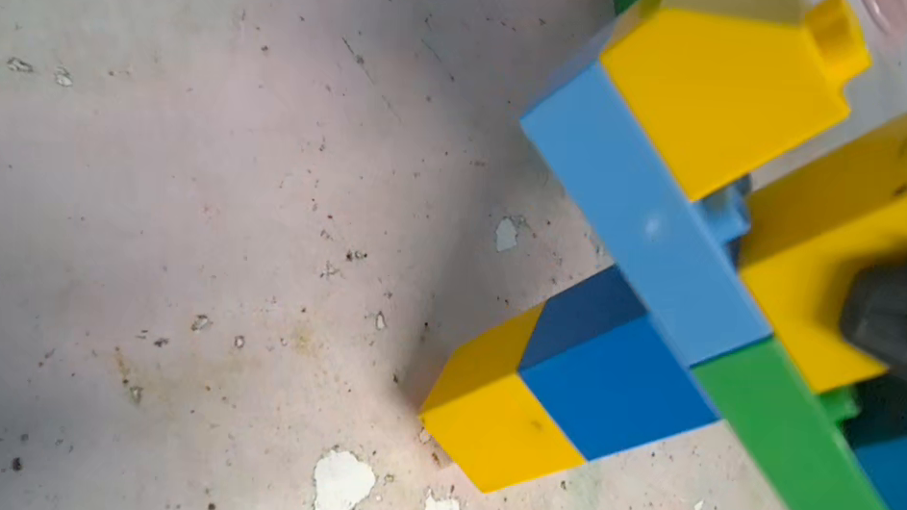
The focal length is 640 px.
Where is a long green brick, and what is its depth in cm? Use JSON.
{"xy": [753, 383], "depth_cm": 13.6}
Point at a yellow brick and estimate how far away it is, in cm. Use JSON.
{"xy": [727, 62], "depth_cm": 10.8}
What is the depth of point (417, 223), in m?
0.212
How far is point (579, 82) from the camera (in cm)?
11.7
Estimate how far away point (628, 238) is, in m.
0.129
